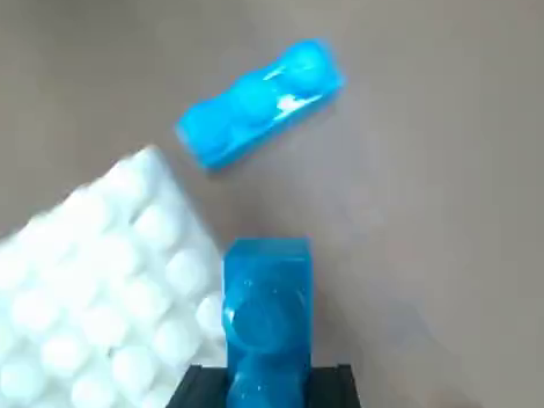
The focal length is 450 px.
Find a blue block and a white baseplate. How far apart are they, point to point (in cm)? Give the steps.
Blue block: pixel (219, 131), depth ≈ 24.6 cm
White baseplate: pixel (65, 335), depth ≈ 27.4 cm
Offset in the image plane ≈ 15.5 cm
Depth offset = 27.4 - 24.6 = 2.8 cm
Straight-line distance = √(offset in the image plane² + depth offset²) = √(15.5² + 2.8²) = 15.8 cm
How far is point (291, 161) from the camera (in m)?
0.298
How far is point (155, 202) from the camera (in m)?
0.268
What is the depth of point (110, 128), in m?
0.295
